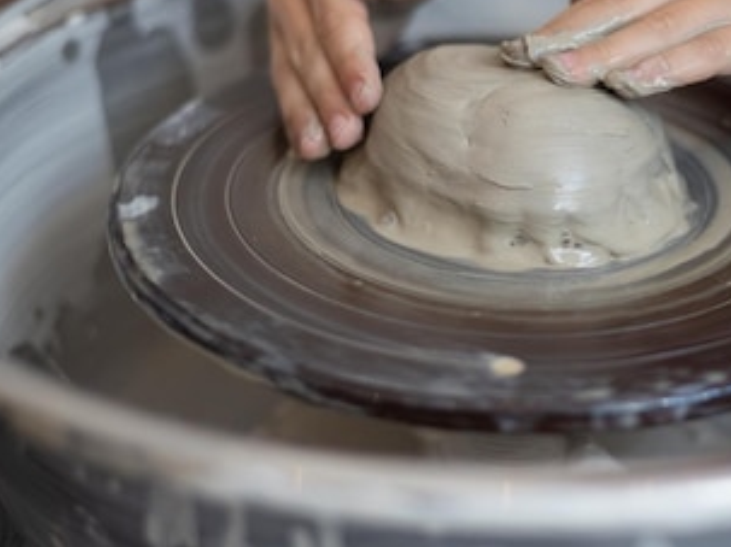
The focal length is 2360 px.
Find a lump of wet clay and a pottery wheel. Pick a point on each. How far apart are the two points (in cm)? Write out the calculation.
Lump of wet clay: at (512, 167), depth ≈ 85.9 cm
Pottery wheel: at (529, 333), depth ≈ 82.7 cm
Offset in the image plane ≈ 6.0 cm
Depth offset = 85.9 − 82.7 = 3.2 cm
Total distance = √(offset in the image plane² + depth offset²) = √(6.0² + 3.2²) = 6.8 cm
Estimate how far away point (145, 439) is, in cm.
67.4
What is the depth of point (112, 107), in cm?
104.0
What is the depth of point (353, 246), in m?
0.881
